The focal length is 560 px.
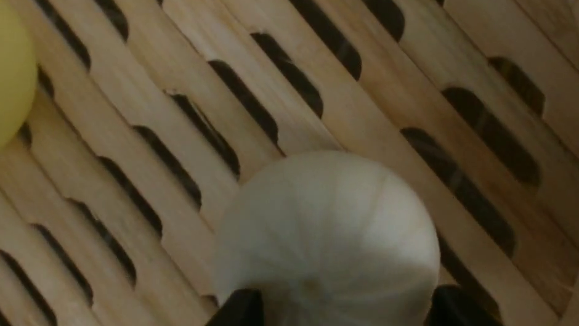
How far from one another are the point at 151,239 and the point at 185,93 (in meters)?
0.044

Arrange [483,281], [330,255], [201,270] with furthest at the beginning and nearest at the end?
1. [201,270]
2. [483,281]
3. [330,255]

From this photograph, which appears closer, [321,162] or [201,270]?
[321,162]

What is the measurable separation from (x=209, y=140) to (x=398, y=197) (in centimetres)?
6.5

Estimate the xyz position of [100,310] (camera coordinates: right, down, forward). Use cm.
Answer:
(-5.6, 4.4, 17.0)

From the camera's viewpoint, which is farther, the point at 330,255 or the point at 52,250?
the point at 52,250

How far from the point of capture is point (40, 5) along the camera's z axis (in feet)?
0.585

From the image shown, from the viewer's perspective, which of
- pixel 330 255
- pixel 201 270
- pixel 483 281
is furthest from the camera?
pixel 201 270

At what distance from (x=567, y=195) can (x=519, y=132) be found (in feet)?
0.068

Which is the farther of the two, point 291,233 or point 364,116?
point 364,116

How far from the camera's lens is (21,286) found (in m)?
0.176

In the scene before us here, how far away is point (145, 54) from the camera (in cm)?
17.1

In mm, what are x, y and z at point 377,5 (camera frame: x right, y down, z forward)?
(25, -44, 157)

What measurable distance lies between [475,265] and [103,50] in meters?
0.125

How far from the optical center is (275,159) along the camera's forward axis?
0.162 metres

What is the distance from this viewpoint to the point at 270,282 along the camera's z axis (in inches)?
4.66

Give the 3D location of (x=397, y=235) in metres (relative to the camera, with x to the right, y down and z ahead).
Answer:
(0.023, 0.016, 0.118)

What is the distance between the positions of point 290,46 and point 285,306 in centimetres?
7.8

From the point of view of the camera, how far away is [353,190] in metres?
0.121

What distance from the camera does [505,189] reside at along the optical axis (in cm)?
14.7

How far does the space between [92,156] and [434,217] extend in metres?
0.103

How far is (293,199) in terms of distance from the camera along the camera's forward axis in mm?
121

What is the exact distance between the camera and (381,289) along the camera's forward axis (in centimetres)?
11.5
